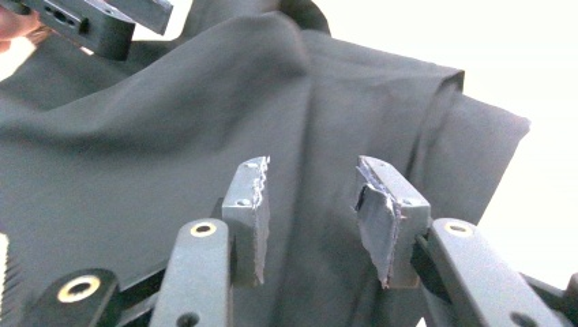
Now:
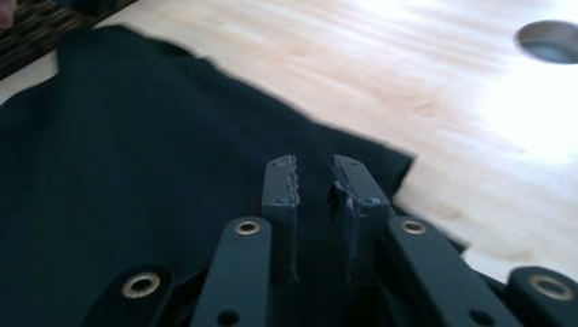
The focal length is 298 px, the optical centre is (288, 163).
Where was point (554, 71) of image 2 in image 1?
out of view
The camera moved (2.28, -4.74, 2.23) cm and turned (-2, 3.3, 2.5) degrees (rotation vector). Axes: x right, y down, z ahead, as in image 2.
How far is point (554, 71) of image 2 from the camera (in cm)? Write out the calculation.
In image 1: out of view, so can't triangulate
Depth by eye ≈ 19.7 cm
